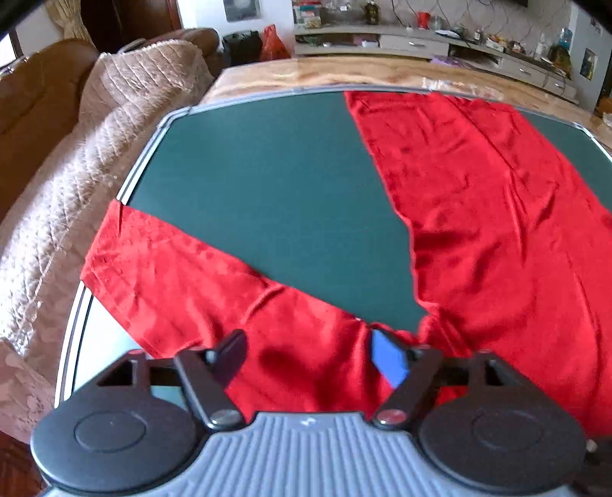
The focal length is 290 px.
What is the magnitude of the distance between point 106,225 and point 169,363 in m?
0.24

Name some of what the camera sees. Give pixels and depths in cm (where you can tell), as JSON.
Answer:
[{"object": "red garment", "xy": [477, 198], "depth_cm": 23.0}, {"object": "wooden table", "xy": [383, 72], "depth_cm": 46.8}, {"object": "beige quilted cover", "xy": [76, 153]}, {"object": "dark green table mat", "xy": [275, 183], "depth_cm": 25.6}]

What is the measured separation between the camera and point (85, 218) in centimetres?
45.9

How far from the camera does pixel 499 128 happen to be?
0.31 m

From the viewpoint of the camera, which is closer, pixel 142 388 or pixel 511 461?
pixel 511 461

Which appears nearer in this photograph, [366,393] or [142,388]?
[142,388]

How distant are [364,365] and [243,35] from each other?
206.9 cm

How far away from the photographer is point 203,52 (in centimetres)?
92.8

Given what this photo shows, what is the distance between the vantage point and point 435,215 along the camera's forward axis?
0.22m

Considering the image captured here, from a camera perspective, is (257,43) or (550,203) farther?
(257,43)

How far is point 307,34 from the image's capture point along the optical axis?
140.1 centimetres

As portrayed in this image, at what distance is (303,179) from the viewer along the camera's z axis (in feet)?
0.84

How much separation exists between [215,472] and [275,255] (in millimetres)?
175

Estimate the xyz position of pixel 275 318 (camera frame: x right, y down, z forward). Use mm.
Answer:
(-22, 34, 177)

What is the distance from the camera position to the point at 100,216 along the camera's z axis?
491 millimetres

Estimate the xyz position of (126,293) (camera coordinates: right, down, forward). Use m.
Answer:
(-0.151, 0.023, 0.197)

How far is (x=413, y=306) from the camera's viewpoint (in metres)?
0.18

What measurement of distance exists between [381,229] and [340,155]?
10.5cm
